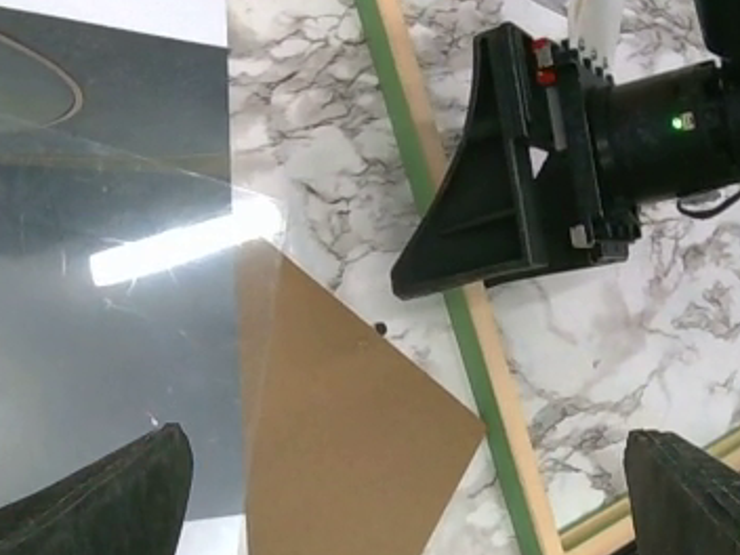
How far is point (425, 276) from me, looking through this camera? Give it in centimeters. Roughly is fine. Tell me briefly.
I'd say 38 cm.
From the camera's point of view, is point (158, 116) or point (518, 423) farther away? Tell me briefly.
Point (518, 423), it's more distant.
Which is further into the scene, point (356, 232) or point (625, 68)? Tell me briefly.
That's point (625, 68).
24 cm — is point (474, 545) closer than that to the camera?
no
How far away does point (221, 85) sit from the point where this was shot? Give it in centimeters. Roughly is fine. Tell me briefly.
Looks like 41 cm.
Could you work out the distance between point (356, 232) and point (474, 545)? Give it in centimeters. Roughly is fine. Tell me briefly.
It's about 18 cm.
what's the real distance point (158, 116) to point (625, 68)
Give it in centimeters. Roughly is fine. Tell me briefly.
Approximately 33 cm.
